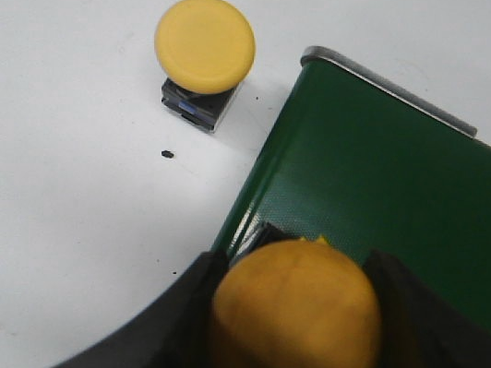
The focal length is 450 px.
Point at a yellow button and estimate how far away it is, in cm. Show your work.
Position in the image: (205, 43)
Opposite edges: (155, 45), (254, 45)
Apparent span = 254 − 155 = 99 px
Real span ≈ 3.7 cm
Distance = focal length × real span ÷ apparent span = 450 × 3.7 ÷ 99 = 16.8 cm
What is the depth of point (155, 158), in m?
0.24
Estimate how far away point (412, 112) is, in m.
0.19
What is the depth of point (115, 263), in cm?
23.1
